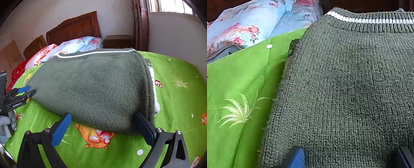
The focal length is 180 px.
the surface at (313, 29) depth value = 229 mm
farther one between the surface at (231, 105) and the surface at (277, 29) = The surface at (277, 29)
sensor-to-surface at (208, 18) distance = 1557 mm
